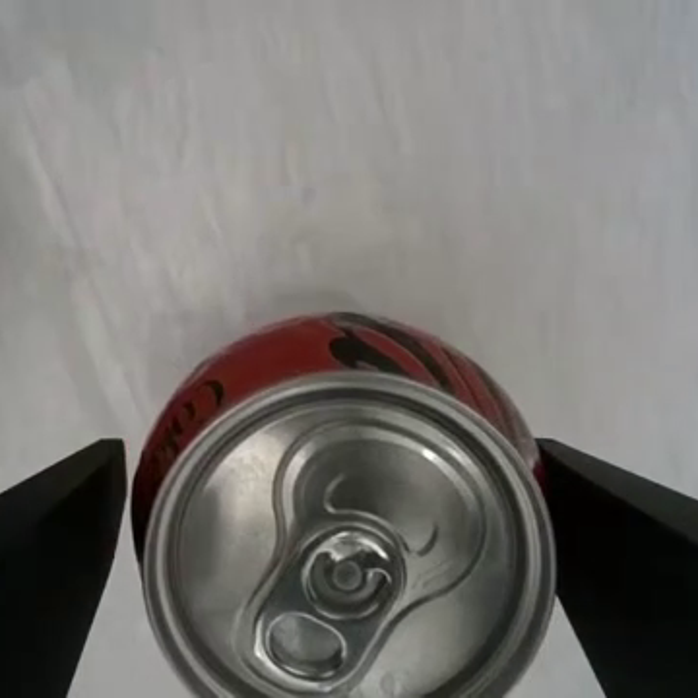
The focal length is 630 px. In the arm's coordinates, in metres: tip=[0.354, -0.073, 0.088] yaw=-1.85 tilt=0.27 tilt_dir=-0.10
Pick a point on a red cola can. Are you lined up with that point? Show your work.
Red cola can: at (342, 543)
Going straight down, the gripper lands at: (317, 465)
Offset right in the picture ≈ 0.002 m
Offset up in the picture ≈ -0.004 m
Picture right, in the arm's axes = (cos(yaw), sin(yaw)) = (cos(-1.85), sin(-1.85)) = (-0.276, -0.961)
Picture up, in the arm's axes = (-sin(yaw), cos(yaw)) = (0.961, -0.276)
Move = offset right × picture right + offset up × picture up = 0.002 × (-0.276, -0.961) + (-0.004) × (0.961, -0.276) = (-0.004, -0.001) m
Target = tip + move = (0.354, -0.073) + (-0.004, -0.001) = (0.350, -0.074) m
Distance to move = √((-0.004)² + (-0.001)²) = 0.004 m
Lined up (within 0.02 m)? 0.004 < 0.02, so yes
